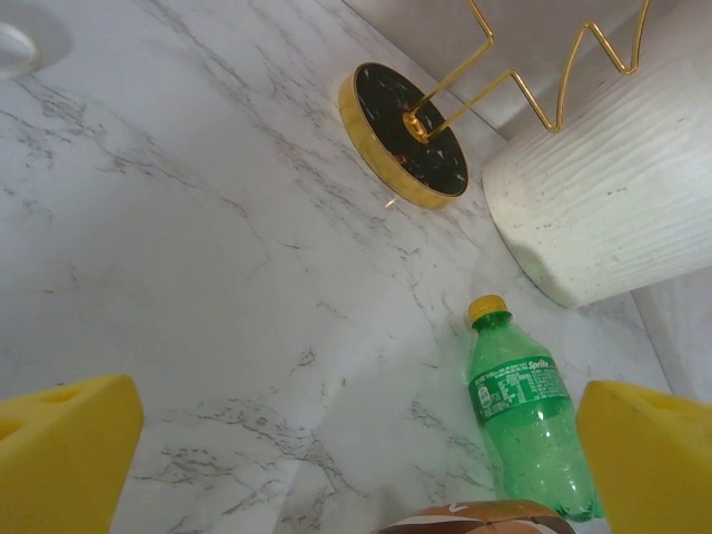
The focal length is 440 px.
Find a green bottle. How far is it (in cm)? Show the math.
Position in the image: (523, 405)
Edge pixels: (481, 424), (569, 398)
Size in pixels = √((569 − 481)² + (424 − 398)²) = 92 px
Physical size ≈ 6.1 cm
Depth = focal length × physical size / size in pixels = 440 × 6.1 / 92 = 29.2 cm
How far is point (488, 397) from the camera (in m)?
0.298
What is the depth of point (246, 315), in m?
0.228
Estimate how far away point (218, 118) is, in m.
0.279
